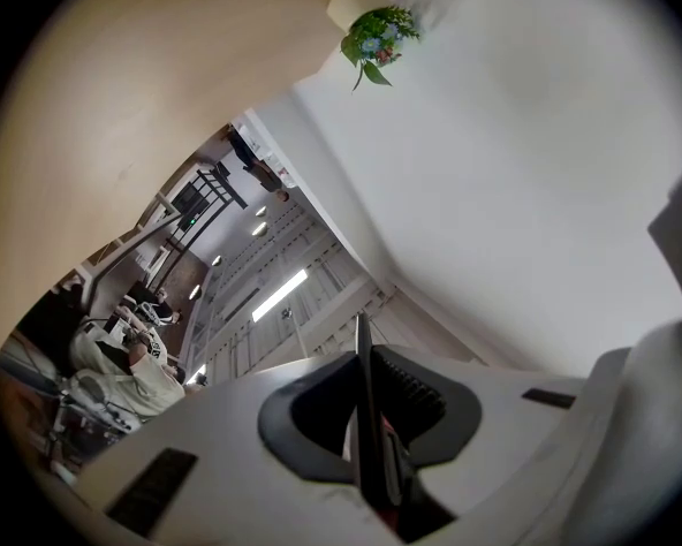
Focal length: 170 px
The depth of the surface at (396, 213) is ninety-seven centimetres.
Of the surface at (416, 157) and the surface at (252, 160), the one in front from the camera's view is the surface at (416, 157).
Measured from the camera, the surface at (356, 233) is one hundred fifty-six centimetres away.
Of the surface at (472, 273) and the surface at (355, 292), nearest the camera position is the surface at (472, 273).
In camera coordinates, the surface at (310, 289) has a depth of three hundred forty-four centimetres.
